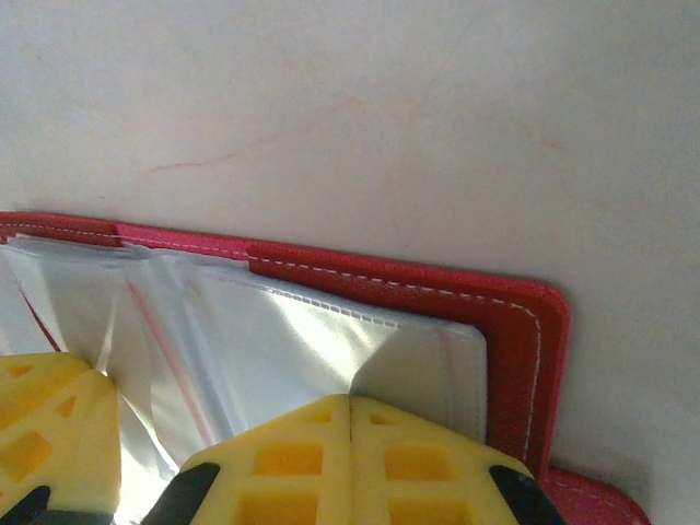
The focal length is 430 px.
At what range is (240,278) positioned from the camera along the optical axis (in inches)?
3.60

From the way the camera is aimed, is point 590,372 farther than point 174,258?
No

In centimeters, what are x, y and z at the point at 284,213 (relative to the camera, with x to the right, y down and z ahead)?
(-1.2, -0.9, 8.1)

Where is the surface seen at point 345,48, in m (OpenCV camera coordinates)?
(0.000, -0.030, 0.060)

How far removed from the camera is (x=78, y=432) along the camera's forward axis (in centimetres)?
11.9

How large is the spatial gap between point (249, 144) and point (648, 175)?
60mm

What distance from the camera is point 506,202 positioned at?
6.0 centimetres

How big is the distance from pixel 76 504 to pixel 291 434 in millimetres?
82

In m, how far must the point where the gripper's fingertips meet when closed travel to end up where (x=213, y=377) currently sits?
0.043

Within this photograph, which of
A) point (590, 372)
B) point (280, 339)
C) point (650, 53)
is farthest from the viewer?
point (280, 339)

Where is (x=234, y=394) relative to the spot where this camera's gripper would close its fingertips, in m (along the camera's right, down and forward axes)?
(-0.031, 0.001, 0.020)

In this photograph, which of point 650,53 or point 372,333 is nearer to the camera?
point 650,53

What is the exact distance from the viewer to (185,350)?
0.370 ft

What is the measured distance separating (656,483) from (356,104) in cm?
8.0

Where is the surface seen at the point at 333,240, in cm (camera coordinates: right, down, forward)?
(-0.3, -0.4, 7.9)

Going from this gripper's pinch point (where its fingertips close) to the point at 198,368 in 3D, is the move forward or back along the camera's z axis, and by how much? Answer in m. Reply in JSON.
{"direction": "forward", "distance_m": 0.021}

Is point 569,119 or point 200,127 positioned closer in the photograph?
point 569,119

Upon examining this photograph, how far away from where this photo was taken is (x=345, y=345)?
8.4cm

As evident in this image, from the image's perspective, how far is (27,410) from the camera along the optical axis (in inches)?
4.62

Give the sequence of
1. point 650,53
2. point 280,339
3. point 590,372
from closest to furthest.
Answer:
point 650,53 < point 590,372 < point 280,339

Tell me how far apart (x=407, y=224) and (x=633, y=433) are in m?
0.050

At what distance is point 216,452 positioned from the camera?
0.221 feet

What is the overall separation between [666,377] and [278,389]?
76 millimetres

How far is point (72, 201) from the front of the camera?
114 millimetres

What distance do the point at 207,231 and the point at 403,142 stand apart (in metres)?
0.051

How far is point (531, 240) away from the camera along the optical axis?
61 millimetres

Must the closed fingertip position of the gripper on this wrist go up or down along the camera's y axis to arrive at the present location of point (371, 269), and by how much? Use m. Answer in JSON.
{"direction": "up", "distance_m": 0.032}
